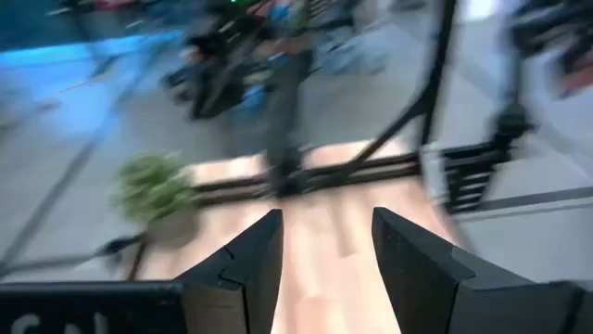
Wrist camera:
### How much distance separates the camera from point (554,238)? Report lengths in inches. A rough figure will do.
Around 57 in

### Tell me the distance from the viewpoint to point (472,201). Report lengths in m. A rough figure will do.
Around 0.85 m

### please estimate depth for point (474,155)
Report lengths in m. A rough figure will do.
Around 0.85 m

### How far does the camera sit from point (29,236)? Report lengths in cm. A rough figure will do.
Around 200 cm

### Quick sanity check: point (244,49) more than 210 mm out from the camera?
Yes

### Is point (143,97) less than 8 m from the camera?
Yes

